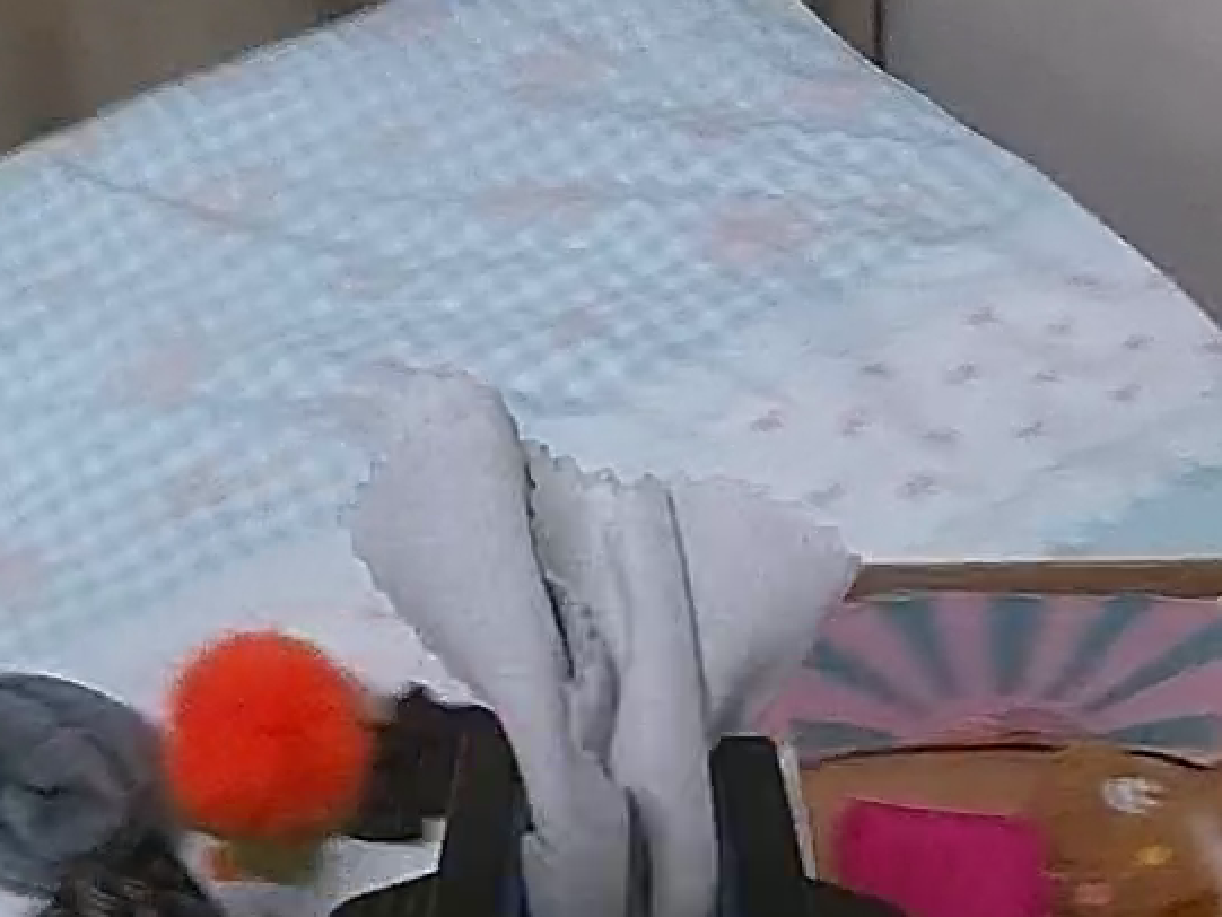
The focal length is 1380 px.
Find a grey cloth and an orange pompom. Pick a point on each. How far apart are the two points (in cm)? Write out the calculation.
Grey cloth: at (44, 769), depth ≈ 44.1 cm
Orange pompom: at (269, 739), depth ≈ 44.7 cm
Offset in the image plane ≈ 8.3 cm
Depth offset = 44.7 - 44.1 = 0.6 cm
Straight-line distance = √(offset in the image plane² + depth offset²) = √(8.3² + 0.6²) = 8.3 cm
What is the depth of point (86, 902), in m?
0.434
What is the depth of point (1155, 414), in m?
0.569
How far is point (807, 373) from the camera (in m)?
0.610
